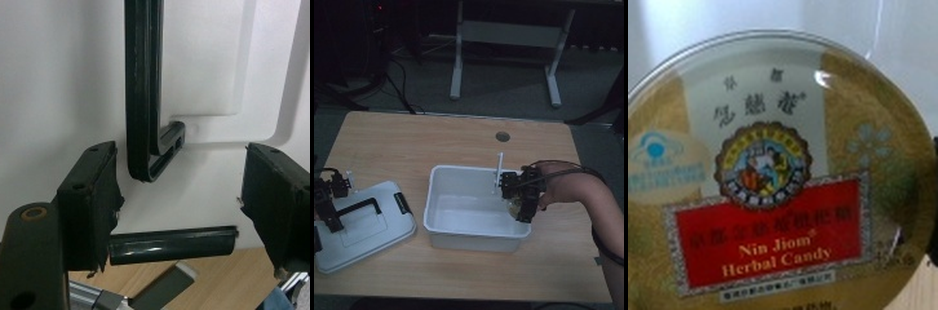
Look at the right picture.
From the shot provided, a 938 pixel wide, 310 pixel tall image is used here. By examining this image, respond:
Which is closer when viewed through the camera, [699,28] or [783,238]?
[783,238]

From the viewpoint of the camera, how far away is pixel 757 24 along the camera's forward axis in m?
0.228

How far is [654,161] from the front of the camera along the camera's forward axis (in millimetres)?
80

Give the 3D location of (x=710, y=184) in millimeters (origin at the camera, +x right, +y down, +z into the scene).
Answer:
(-13, 5, 83)

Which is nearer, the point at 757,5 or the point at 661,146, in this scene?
the point at 661,146

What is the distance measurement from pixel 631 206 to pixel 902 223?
53 millimetres

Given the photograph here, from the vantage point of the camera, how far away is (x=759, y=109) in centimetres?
8.1

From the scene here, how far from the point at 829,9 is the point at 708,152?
174 mm

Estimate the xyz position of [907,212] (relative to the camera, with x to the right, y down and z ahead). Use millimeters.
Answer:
(24, 11, 95)

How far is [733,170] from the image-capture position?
0.272 feet

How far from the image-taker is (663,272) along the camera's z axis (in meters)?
0.086

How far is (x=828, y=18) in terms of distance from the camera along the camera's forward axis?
237 mm

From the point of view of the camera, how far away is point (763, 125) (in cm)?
8.2

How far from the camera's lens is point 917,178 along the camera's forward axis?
0.308ft

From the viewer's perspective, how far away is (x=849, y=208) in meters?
0.091

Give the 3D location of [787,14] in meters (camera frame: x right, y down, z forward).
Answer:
(0.001, -0.070, 0.230)

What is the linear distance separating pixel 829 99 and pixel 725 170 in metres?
0.022
